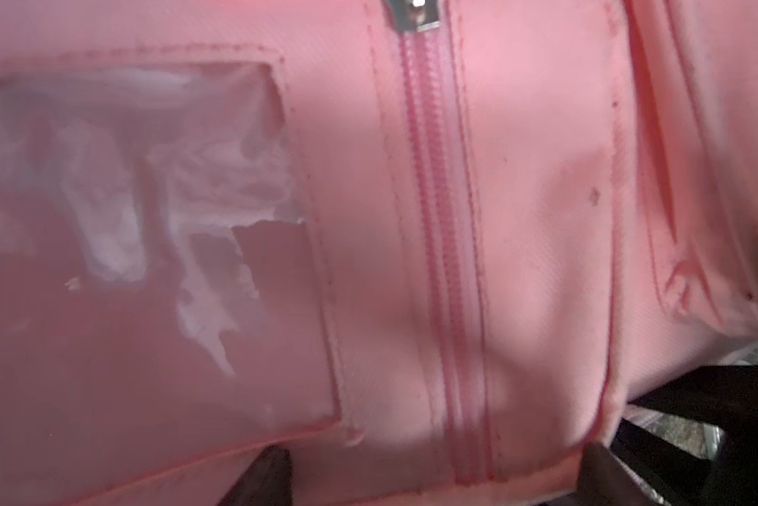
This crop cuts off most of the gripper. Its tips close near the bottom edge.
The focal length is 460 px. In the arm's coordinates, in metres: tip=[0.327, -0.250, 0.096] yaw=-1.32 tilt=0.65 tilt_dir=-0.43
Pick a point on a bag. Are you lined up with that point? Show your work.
Bag: at (312, 129)
Going straight down, the gripper lands at: (405, 450)
Gap right in the image ≈ -0.023 m
Gap up in the image ≈ 0.064 m
Image right, in the arm's axes = (cos(yaw), sin(yaw)) = (cos(-1.32), sin(-1.32)) = (0.248, -0.969)
Image up, in the arm's axes = (-sin(yaw), cos(yaw)) = (0.969, 0.248)
Move = gap right · image right + gap up · image up = -0.023 · (0.248, -0.969) + 0.064 · (0.969, 0.248) = (0.056, 0.038) m
Target = tip + move = (0.327, -0.250) + (0.056, 0.038) = (0.383, -0.212) m
Length of the move = √(0.056² + 0.038²) = 0.068 m
Lined up (within 0.02 m)? 0.068 ≥ 0.02, so no
